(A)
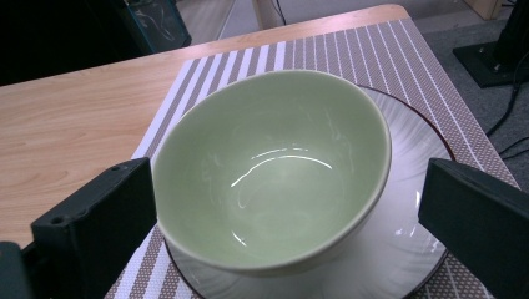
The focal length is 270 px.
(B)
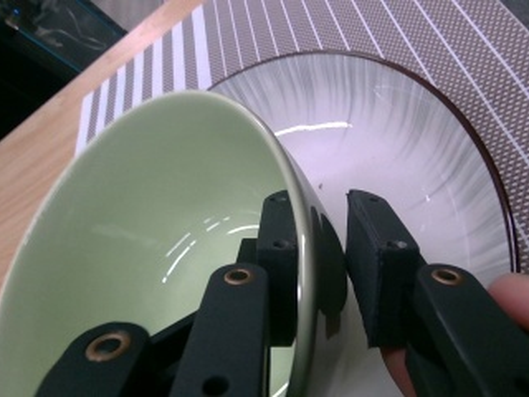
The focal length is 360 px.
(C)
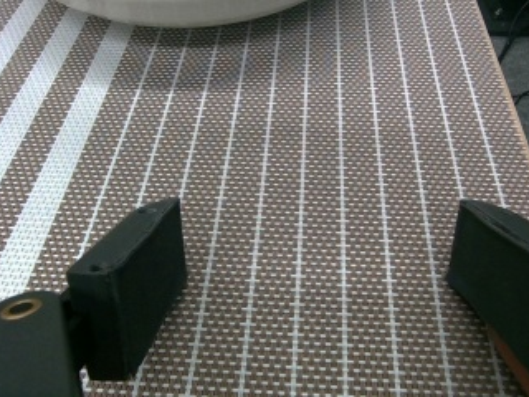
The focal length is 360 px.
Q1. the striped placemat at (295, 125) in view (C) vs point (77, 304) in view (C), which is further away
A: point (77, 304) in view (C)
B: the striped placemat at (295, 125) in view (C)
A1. B

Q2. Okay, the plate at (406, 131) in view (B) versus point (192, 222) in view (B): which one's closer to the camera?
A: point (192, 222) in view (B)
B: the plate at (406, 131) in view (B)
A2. B

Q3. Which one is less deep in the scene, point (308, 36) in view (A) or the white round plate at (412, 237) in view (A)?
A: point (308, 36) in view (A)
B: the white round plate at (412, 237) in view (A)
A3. B

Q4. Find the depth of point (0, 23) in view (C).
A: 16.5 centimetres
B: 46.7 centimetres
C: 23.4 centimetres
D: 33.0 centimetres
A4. A

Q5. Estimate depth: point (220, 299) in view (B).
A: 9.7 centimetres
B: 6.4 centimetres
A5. B

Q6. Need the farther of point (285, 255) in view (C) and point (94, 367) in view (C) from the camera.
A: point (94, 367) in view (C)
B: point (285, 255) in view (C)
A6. B

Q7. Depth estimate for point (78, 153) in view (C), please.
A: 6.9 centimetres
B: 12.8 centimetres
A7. B

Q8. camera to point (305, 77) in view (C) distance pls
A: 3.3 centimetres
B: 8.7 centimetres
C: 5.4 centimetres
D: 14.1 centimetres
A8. D

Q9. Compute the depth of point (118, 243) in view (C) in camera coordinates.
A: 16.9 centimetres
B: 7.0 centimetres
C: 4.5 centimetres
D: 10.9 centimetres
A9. B

